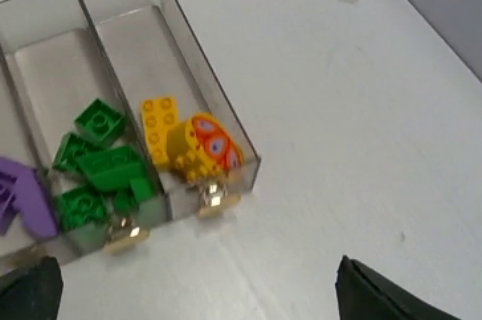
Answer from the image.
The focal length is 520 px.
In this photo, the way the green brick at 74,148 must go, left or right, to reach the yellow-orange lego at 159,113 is right.
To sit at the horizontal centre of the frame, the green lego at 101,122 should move right.
